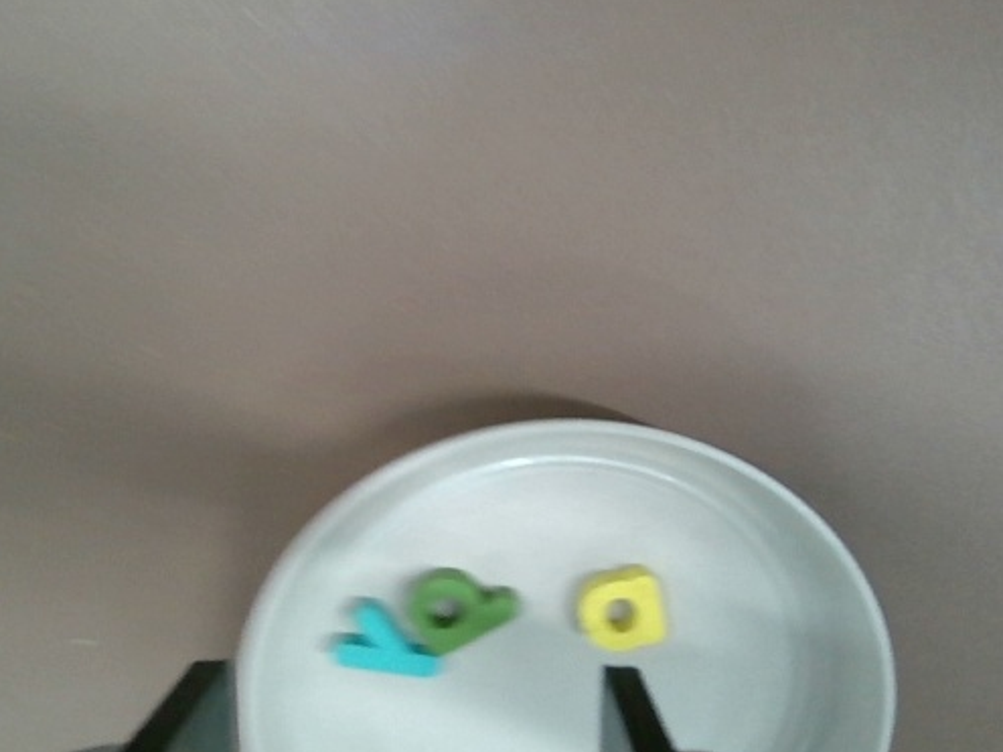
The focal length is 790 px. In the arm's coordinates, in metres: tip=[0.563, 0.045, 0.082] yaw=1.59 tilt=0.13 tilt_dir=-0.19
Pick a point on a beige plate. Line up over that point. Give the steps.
Beige plate: pixel (775, 694)
Spot straight below the gripper: (442, 543)
Offset right in the image: about 0.106 m
Offset up in the image: about -0.052 m
Image right, in the arm's axes = (cos(yaw), sin(yaw)) = (cos(1.59), sin(1.59)) = (-0.019, 1.000)
Image up, in the arm's axes = (-sin(yaw), cos(yaw)) = (-1.000, -0.019)
Move = offset right * image right + offset up * image up = 0.106 * (-0.019, 1.000) + (-0.052) * (-1.000, -0.019) = (0.050, 0.107) m
New position = tip + move = (0.563, 0.045) + (0.050, 0.107) = (0.613, 0.152) m
Length of the move = sqrt(0.050^2 + 0.107^2) = 0.118 m
Lined up before moving (within 0.02 m)? 0.118 >= 0.02, so no
